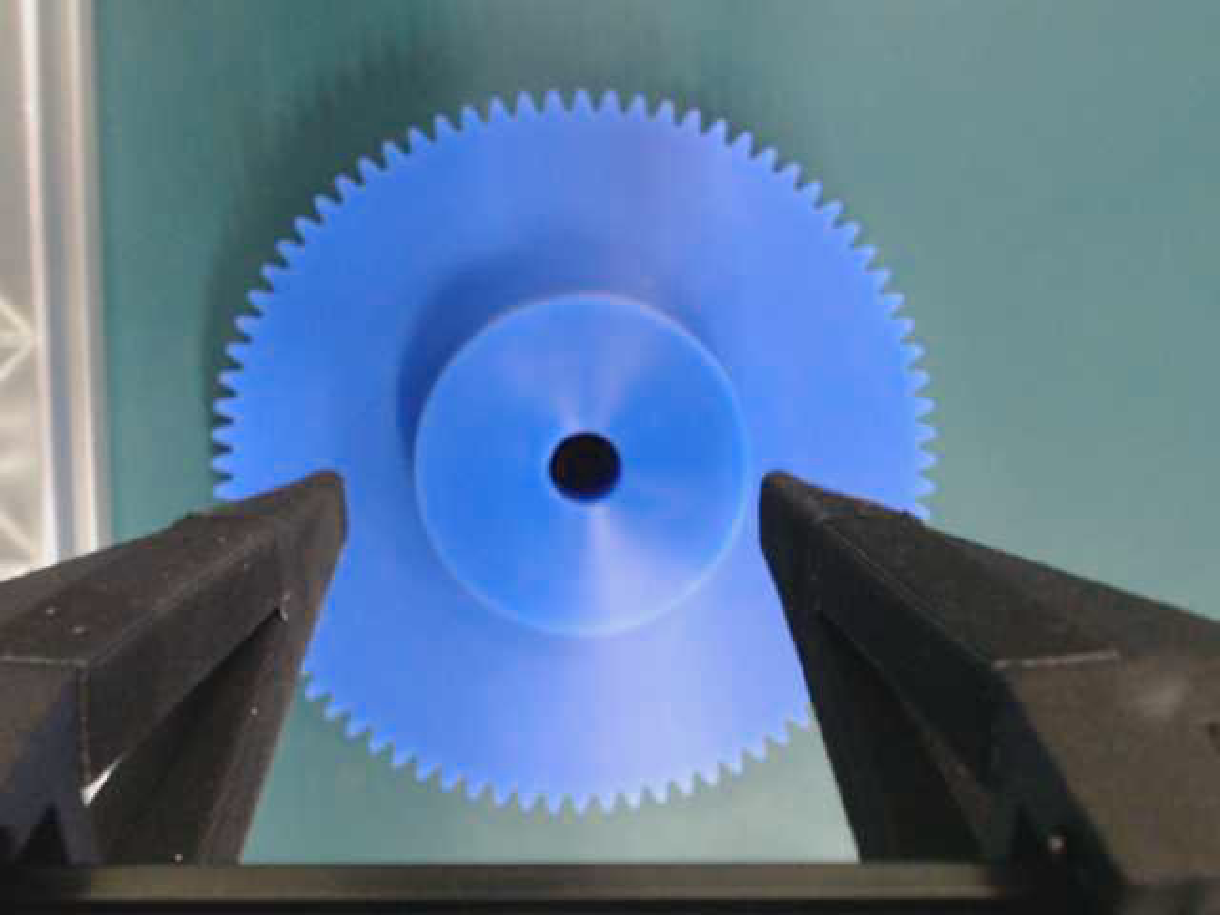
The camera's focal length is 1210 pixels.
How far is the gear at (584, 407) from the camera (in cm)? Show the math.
True span: about 11.5 cm
Opposite edges: (393, 754), (733, 140)
Span in the image = sqrt((733 - 393)^2 + (754 - 140)^2) = 702 px
Depth = focal length * true span / span in the image = 1210 * 11.5 / 702 = 19.8 cm
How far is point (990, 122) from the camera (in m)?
0.218
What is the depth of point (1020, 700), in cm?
9.1
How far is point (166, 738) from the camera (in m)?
0.131
